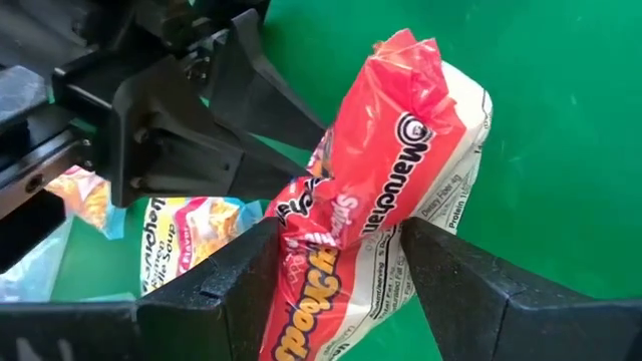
Would a robot be mistaken if it reported that the yellow Maruchan packet @ 193,225 appears left of the beef packet @ 395,159 in the camera image? -> No.
If y coordinates were measured upward from the bottom edge of the photo, which of the beef packet @ 395,159 or the yellow Maruchan packet @ 193,225 would have the smaller y? -> The yellow Maruchan packet.
If you packed items into a bag while scanning the picture left to right, would the beef packet @ 395,159 go in after the yellow Maruchan packet @ 193,225? -> Yes.
Suppose the yellow Maruchan packet @ 193,225 and the beef packet @ 395,159 were shifted, keeping their distances from the camera, so it looked straight through both. Which would be in front, the yellow Maruchan packet @ 193,225 or the beef packet @ 395,159? -> The beef packet.
